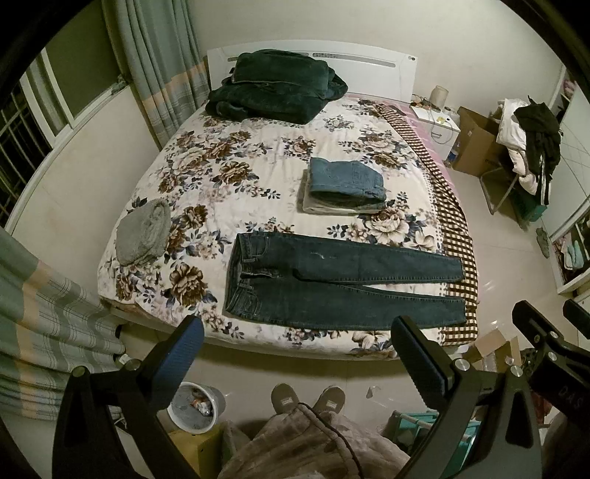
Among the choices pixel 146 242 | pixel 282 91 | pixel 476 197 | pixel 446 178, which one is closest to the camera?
pixel 146 242

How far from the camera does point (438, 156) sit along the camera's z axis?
1.116 meters

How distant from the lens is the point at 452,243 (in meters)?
0.796

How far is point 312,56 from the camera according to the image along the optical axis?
1.317 m

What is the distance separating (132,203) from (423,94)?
95.82 inches

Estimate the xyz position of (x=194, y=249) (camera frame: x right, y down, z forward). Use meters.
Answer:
(-0.396, 0.000, 0.814)

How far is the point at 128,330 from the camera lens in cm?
107.3

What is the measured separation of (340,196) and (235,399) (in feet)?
3.568

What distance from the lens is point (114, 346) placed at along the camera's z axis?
3.011 feet

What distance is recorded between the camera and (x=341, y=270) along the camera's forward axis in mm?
766

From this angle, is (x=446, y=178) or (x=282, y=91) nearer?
(x=446, y=178)

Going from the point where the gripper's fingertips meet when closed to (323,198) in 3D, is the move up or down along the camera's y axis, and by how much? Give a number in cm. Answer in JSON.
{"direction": "up", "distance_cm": 23.0}

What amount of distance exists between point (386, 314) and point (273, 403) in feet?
2.375

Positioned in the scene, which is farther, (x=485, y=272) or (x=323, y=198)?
(x=485, y=272)

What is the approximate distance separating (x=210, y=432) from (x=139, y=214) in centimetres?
106.7

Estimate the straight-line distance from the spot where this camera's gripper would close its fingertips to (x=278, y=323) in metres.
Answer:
0.621

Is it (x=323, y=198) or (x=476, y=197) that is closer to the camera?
(x=323, y=198)

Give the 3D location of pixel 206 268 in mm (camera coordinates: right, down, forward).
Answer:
(-331, 71, 780)

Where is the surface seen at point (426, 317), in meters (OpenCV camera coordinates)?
(0.467, 0.246, 0.689)

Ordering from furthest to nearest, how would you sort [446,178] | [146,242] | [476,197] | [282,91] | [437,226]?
[476,197]
[282,91]
[446,178]
[437,226]
[146,242]

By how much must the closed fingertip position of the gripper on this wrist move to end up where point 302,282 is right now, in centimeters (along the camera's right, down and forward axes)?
(1.9, 7.7, 62.6)

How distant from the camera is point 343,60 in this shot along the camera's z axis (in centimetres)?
132.3

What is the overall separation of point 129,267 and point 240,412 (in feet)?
2.892

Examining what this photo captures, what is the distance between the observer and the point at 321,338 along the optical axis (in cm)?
69.4

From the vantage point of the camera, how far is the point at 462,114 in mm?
1440

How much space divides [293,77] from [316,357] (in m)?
1.638

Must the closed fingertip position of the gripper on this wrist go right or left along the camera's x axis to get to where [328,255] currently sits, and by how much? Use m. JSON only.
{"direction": "right", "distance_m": 0.111}
